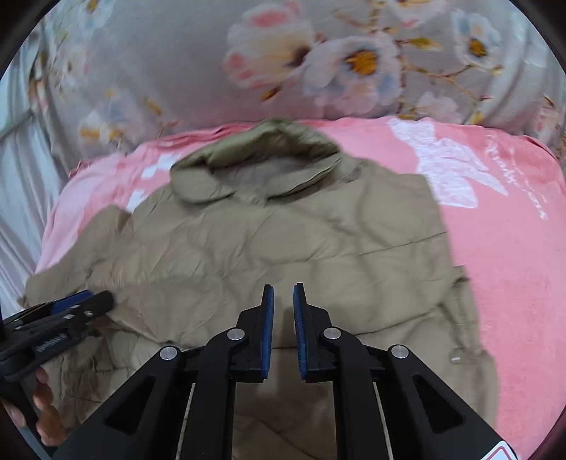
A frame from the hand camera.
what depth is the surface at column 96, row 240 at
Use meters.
Approximately 0.263m.

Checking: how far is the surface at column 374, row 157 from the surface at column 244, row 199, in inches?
Approximately 8.7in.

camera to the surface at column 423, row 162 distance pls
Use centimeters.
Approximately 30.0cm.

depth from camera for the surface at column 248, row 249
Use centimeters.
Approximately 21.5cm.

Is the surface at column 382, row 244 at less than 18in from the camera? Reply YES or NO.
YES.

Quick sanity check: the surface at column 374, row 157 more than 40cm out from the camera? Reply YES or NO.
NO.

